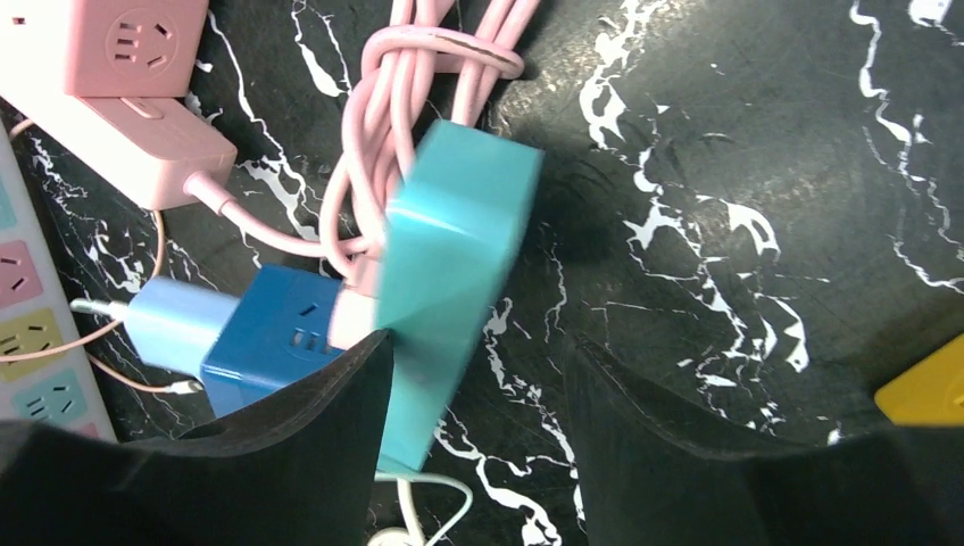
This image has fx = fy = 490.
Q: For a time-of-flight sensor at the lens, would the white multi-outlet strip at (48, 387) or the yellow block at (922, 398) return its echo earlier? Answer the white multi-outlet strip at (48, 387) or the yellow block at (922, 398).
A: the yellow block
Q: If the two were slid sideways, each keeping its distance from the camera, until they overlapped in the picture, which of the teal plastic power strip at (459, 207) or the white multi-outlet strip at (48, 387) would be partly hidden?
A: the white multi-outlet strip
Q: When listing objects in order starting from the image's left edge, does the yellow block at (922, 398) come after or before the gripper?
A: after
Q: One statement says the yellow block at (922, 398) is right of the image centre; another says it is left. Which should be rejected, the second or the first?
A: the second
Q: If the teal plastic power strip at (459, 207) tows the white multi-outlet strip at (48, 387) behind it, which way is the pair heading in the image, right or left?
A: right
Q: Pushing the teal plastic power strip at (459, 207) away from the white multi-outlet strip at (48, 387): right or left, camera view?
A: right
